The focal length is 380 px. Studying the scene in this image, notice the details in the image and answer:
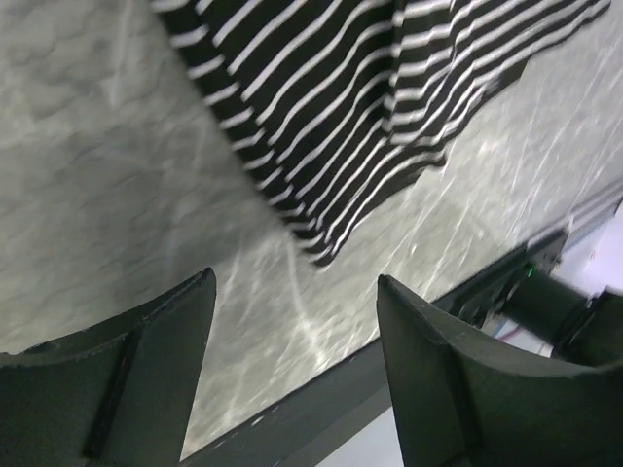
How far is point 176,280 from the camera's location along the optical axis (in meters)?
0.15

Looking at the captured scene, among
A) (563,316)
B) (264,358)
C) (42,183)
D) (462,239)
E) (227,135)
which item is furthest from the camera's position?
(563,316)

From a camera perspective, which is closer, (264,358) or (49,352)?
(49,352)

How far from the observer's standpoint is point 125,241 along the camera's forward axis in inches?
5.20

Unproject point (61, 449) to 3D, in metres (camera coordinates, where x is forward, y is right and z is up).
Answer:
(0.063, -0.042, -0.036)

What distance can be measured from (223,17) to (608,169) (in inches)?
19.47

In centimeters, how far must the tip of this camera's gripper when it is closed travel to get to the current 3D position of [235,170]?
4.8

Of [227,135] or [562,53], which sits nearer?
[227,135]

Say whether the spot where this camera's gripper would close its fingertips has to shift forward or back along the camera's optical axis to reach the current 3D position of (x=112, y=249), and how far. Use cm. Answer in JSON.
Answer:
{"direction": "back", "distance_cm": 1.9}

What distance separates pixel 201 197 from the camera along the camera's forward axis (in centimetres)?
14.2

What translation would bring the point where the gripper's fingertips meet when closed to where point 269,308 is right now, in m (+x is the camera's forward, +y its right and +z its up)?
(0.046, -0.015, -0.020)

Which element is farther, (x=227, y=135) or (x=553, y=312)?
(x=553, y=312)

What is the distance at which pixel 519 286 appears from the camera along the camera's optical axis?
1.240 ft

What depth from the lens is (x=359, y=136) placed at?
0.17 m

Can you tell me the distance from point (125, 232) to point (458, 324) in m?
0.11

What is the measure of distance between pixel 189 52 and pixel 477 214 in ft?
0.79

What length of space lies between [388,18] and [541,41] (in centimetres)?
12.9

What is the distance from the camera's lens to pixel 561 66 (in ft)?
0.84

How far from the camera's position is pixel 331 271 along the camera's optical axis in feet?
0.69

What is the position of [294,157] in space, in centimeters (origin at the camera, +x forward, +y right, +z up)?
(15.4, -0.6, 3.2)

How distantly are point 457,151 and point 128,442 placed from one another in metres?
0.22

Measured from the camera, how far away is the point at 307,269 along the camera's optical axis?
19.8 centimetres

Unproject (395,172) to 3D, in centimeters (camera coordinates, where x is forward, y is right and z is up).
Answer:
(19.9, 4.5, 3.3)

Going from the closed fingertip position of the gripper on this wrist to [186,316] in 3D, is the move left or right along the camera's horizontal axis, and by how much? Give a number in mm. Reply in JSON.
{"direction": "left", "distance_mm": 32}

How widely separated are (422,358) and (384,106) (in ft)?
0.35

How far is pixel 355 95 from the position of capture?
158 millimetres

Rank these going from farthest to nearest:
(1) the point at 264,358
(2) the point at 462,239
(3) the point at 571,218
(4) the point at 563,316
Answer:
(3) the point at 571,218
(4) the point at 563,316
(2) the point at 462,239
(1) the point at 264,358
